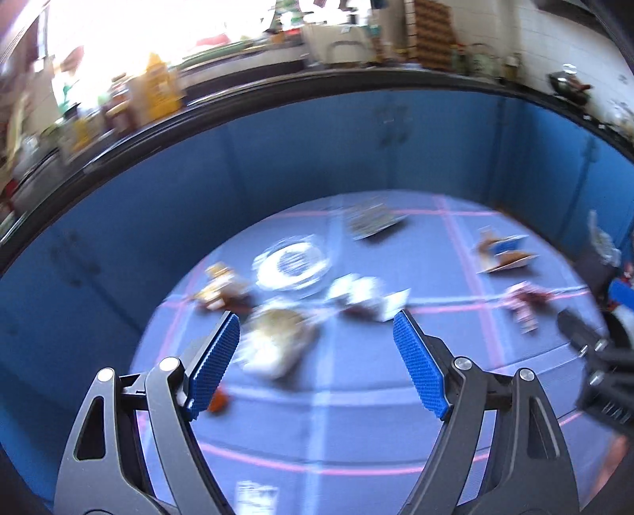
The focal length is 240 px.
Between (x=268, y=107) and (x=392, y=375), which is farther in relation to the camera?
(x=268, y=107)

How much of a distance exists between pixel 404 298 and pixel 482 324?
0.087 meters

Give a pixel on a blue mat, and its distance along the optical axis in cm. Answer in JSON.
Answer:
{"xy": [357, 380], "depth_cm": 18.1}

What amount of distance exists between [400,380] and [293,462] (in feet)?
0.359

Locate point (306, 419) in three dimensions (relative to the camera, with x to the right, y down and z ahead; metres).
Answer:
(-0.007, 0.130, 0.161)

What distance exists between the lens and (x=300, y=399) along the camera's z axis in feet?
0.573

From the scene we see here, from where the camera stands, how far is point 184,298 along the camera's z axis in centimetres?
26.6

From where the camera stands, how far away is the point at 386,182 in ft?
1.976

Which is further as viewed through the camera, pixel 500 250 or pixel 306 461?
pixel 500 250

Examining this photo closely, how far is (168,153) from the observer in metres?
0.318

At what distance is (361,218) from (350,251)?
52 millimetres

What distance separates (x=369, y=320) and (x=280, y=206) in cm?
33.8

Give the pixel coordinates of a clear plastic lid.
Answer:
(293,264)

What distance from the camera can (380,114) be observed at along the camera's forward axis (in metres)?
0.468

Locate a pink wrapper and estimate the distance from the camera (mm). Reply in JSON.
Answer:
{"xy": [523, 303], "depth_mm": 178}

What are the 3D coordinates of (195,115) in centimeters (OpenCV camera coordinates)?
(-19.2, -22.1, 30.9)

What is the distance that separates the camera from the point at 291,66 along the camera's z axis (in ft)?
2.427

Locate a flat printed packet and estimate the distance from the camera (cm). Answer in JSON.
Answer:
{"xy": [373, 220], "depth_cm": 31.0}

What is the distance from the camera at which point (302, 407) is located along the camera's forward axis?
169mm

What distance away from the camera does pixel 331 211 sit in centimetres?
34.9

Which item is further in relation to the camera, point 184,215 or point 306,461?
point 184,215
